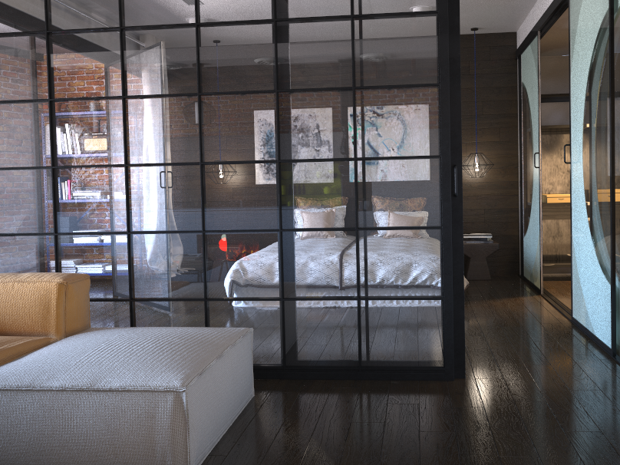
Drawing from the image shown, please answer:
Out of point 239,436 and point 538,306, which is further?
point 538,306

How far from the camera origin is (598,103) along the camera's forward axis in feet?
13.6

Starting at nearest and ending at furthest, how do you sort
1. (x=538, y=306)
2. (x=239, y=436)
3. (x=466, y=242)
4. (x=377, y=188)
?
(x=239, y=436) < (x=377, y=188) < (x=538, y=306) < (x=466, y=242)

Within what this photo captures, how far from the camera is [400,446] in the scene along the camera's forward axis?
2723mm

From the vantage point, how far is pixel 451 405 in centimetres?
320

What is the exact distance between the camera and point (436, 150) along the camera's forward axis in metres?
3.55

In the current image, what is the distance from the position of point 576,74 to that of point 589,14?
0.49 metres

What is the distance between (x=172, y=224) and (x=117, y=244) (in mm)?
339

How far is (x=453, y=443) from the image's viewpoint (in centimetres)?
273

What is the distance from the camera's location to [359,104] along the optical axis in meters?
3.59

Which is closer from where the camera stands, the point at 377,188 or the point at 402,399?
the point at 402,399

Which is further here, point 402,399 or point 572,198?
point 572,198

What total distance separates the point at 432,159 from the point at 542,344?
63.3 inches

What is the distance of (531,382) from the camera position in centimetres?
352

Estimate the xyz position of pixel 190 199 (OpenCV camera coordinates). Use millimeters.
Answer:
(-654, -180, 3769)

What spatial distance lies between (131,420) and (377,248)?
163 cm

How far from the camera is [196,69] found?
3.71 m

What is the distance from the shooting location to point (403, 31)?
3529 millimetres

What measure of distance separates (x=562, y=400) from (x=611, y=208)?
129 centimetres

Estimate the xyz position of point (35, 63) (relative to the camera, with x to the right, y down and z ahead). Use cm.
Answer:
(-153, -95, 385)

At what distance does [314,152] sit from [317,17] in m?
0.71

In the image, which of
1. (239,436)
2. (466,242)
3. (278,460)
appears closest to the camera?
(278,460)

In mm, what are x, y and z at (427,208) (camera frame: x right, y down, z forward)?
(619, -128, 3574)
